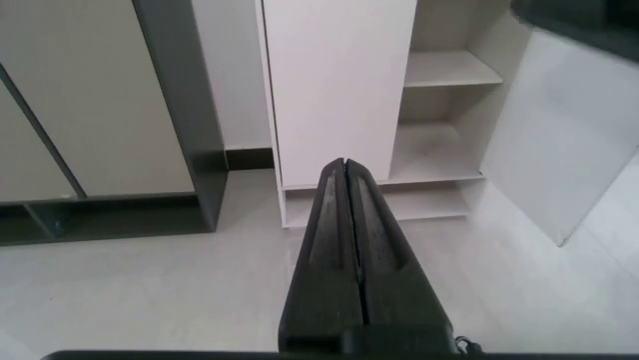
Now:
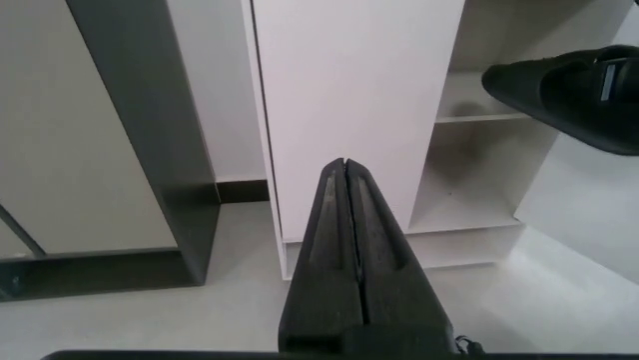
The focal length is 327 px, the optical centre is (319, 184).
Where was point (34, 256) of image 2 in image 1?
[77, 197]
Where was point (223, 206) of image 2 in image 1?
[230, 172]
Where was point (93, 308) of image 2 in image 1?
[122, 249]
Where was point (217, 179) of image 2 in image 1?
[226, 147]
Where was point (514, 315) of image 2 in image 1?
[479, 255]
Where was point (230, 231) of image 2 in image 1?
[237, 192]
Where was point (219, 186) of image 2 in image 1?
[227, 154]
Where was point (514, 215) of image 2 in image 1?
[479, 169]
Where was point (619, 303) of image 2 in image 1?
[568, 246]
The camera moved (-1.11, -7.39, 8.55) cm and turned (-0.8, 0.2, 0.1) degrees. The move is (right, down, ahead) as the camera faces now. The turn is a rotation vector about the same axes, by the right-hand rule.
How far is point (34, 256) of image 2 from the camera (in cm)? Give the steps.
In image 1: (77, 197)
Lens distortion: small
Corrected for the turn = (77, 197) rotated by (0.8, -0.2, -0.1) degrees = (75, 193)
Parallax in y = 193 - 256 = -63 px
Pixels from centre = 193 - 184 = 9 px
Depth = (focal length * move down - pixels from centre * move ahead) / parallax = (327 * (-7.39) - 9 * 8.55) / (-63) = (-2416.53 - 76.95) / (-63) = -2493.48 / (-63) = 39.6 cm
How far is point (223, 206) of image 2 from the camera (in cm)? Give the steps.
In image 1: (230, 172)
Lens distortion: small
Corrected for the turn = (230, 172) rotated by (0.8, -0.2, -0.1) degrees = (229, 168)
Parallax in y = 168 - 206 = -38 px
Pixels from centre = 168 - 184 = -16 px
Depth = (focal length * move down - pixels from centre * move ahead) / parallax = (327 * (-7.39) - (-16) * 8.55) / (-38) = (-2416.53 - (-136.8)) / (-38) = -2279.73 / (-38) = 60.0 cm
